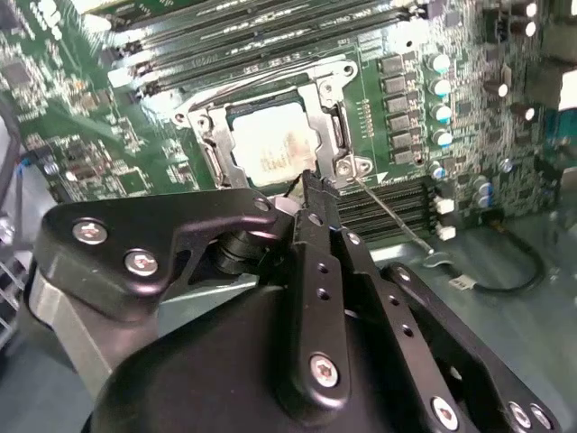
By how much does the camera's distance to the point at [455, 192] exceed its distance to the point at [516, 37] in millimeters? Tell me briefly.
46 millimetres.
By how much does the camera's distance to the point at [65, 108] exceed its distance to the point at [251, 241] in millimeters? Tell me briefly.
88 millimetres.
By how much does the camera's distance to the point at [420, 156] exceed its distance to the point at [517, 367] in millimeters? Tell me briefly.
51 millimetres.
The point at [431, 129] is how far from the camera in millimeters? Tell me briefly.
About 200 millimetres from the camera.
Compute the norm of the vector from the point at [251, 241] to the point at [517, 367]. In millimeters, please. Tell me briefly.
Straight line: 139 millimetres.
